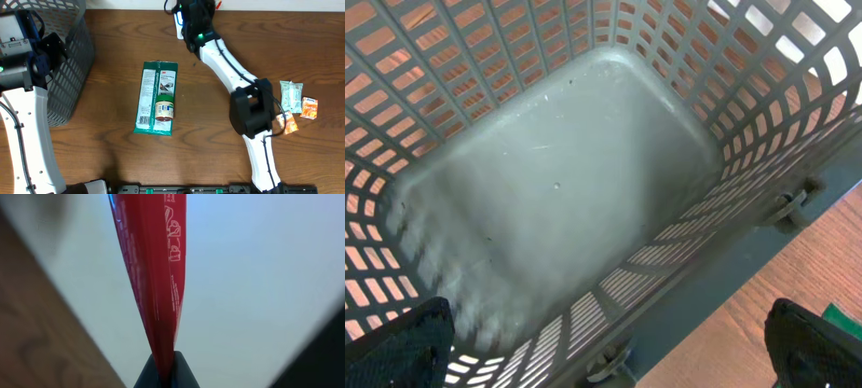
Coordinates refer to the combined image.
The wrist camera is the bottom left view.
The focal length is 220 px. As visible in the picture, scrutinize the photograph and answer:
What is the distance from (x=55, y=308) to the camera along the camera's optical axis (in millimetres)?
325

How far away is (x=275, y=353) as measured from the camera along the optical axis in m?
0.357

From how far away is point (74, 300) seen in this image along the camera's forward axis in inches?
13.56

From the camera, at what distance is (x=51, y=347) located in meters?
0.328

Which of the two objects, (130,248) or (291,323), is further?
(291,323)

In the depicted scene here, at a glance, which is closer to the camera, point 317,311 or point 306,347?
point 317,311

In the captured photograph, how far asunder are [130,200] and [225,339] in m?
0.306

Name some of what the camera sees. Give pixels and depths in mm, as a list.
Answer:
- thin red packet (151, 249): 72 mm

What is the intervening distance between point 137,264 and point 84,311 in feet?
1.073

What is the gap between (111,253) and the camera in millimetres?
258

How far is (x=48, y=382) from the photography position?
0.334m

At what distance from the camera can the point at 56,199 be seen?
213 millimetres

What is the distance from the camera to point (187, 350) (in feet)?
1.245

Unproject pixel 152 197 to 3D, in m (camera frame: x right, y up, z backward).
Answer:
(-0.006, 0.030, -0.070)

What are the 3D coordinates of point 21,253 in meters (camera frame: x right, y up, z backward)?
(-0.181, 0.045, -0.253)

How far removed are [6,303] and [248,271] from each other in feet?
0.908

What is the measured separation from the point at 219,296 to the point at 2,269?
252 millimetres

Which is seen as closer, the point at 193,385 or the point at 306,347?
the point at 193,385
